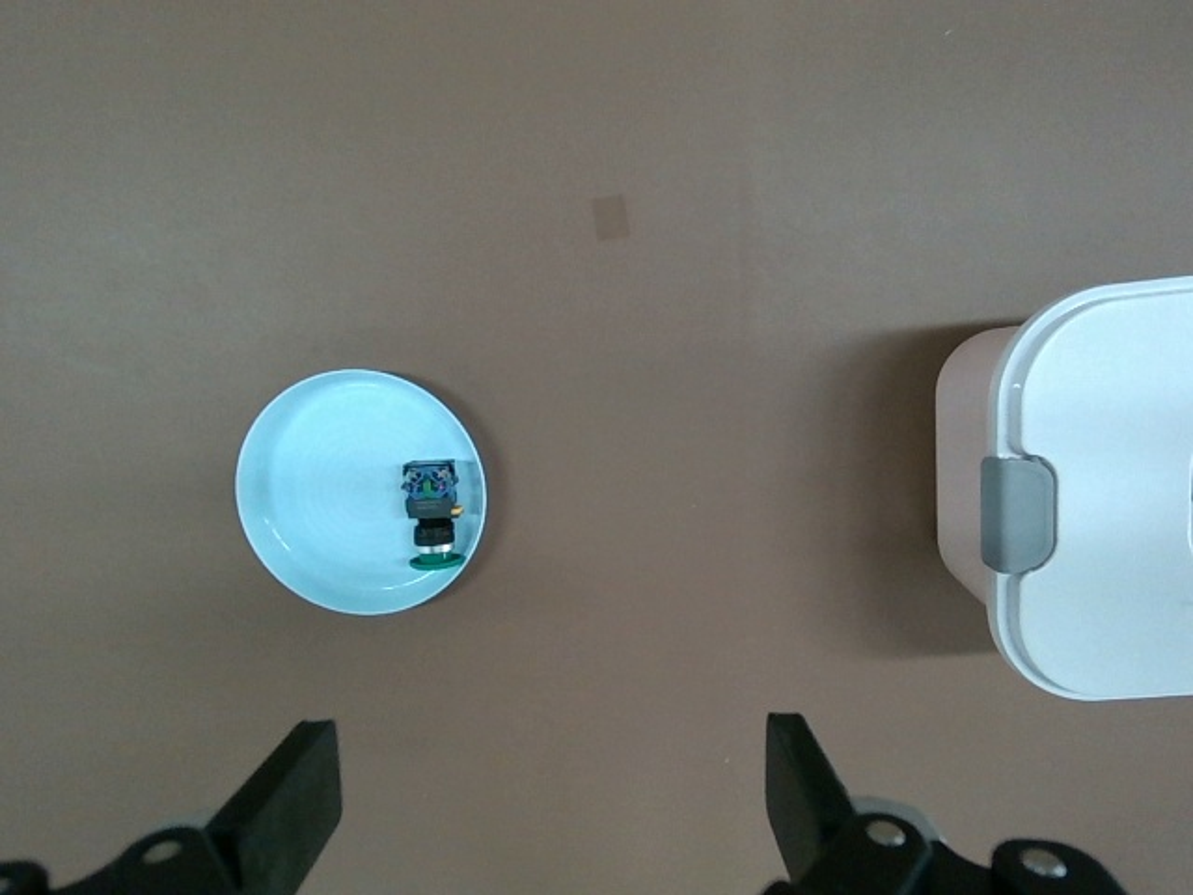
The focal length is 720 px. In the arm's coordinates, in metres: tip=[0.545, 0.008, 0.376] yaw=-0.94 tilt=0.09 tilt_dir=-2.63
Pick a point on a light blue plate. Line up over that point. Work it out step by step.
Light blue plate: at (319, 513)
Where the gripper would land: (594, 448)
Offset right in the image: about -0.210 m
Offset up in the image: about -0.047 m
Image right, in the arm's axes = (cos(yaw), sin(yaw)) = (cos(-0.94), sin(-0.94)) = (0.590, -0.808)
Image up, in the arm's axes = (-sin(yaw), cos(yaw)) = (0.808, 0.590)
Move = offset right * image right + offset up * image up = -0.210 * (0.590, -0.808) + (-0.047) * (0.808, 0.590) = (-0.162, 0.142) m
Goal = tip + move = (0.545, 0.008) + (-0.162, 0.142) = (0.383, 0.150) m
Distance to move = sqrt((-0.162)^2 + 0.142^2) = 0.215 m
Lined up already (within 0.02 m)? 0.215 >= 0.02, so no
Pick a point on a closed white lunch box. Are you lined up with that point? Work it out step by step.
Closed white lunch box: at (1102, 493)
Where the gripper would land: (594, 448)
Offset right in the image: about 0.278 m
Offset up in the image: about -0.002 m
Image right, in the arm's axes = (cos(yaw), sin(yaw)) = (cos(-0.94), sin(-0.94)) = (0.590, -0.808)
Image up, in the arm's axes = (-sin(yaw), cos(yaw)) = (0.808, 0.590)
Move = offset right * image right + offset up * image up = 0.278 * (0.590, -0.808) + (-0.002) * (0.808, 0.590) = (0.162, -0.226) m
Goal = tip + move = (0.545, 0.008) + (0.162, -0.226) = (0.707, -0.218) m
Distance to move = sqrt(0.162^2 + (-0.226)^2) = 0.278 m
Lined up (within 0.02 m)? 0.278 >= 0.02, so no
